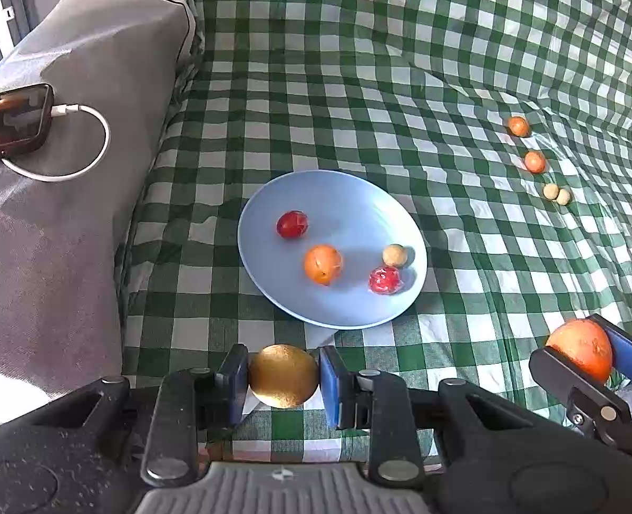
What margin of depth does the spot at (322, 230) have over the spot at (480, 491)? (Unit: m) 0.373
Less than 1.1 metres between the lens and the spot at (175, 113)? yes
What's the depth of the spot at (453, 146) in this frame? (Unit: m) 0.563
